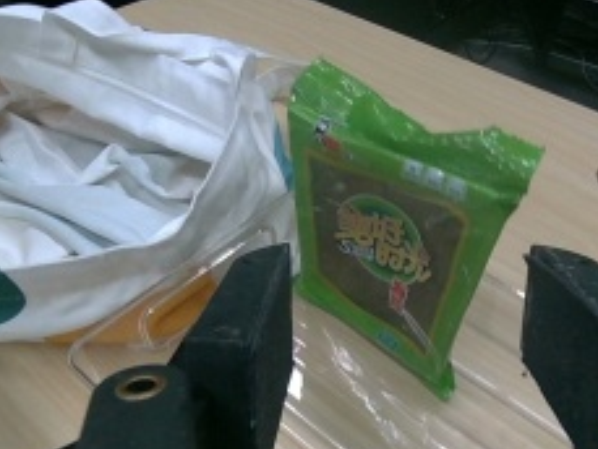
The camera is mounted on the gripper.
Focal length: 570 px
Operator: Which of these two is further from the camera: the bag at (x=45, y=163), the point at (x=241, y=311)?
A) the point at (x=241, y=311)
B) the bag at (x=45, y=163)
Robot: B
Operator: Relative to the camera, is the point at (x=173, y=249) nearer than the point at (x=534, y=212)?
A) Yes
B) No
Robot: A
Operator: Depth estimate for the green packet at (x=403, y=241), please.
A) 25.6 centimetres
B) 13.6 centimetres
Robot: A
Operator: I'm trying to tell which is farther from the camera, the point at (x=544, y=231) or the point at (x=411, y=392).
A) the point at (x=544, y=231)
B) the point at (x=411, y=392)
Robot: A
